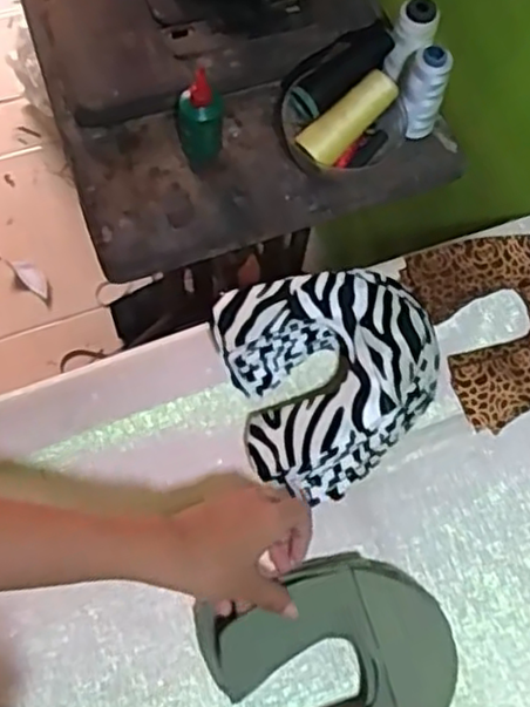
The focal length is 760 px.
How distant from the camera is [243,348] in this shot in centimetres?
64.2

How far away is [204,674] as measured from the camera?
613 millimetres

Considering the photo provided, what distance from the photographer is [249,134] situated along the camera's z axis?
0.769m

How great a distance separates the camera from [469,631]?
0.631 meters

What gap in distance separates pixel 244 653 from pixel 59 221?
3.679 feet

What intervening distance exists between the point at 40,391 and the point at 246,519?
23.3 cm

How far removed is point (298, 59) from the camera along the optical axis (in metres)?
0.785

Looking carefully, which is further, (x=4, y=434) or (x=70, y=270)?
(x=70, y=270)

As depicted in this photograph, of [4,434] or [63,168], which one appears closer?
[4,434]

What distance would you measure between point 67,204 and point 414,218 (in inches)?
30.22

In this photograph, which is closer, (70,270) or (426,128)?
(426,128)

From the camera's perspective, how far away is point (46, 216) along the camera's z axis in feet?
5.035

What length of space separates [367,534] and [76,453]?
245 millimetres

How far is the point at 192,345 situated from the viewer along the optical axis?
68.7 cm

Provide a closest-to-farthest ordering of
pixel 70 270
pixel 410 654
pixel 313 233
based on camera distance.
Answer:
1. pixel 410 654
2. pixel 313 233
3. pixel 70 270

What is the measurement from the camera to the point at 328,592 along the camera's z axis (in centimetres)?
60.2

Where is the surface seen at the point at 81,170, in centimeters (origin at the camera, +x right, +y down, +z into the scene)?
(-18.4, -18.5, 74.9)

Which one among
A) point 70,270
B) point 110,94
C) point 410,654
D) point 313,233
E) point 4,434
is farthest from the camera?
point 70,270

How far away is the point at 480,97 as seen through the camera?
82.0 cm

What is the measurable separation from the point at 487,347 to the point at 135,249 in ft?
1.105

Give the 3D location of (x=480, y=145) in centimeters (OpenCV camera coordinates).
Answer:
(24.9, -24.1, 85.0)

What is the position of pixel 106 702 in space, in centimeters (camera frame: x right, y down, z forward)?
(-11.2, 24.0, 60.3)

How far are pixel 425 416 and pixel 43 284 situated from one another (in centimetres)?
99.9
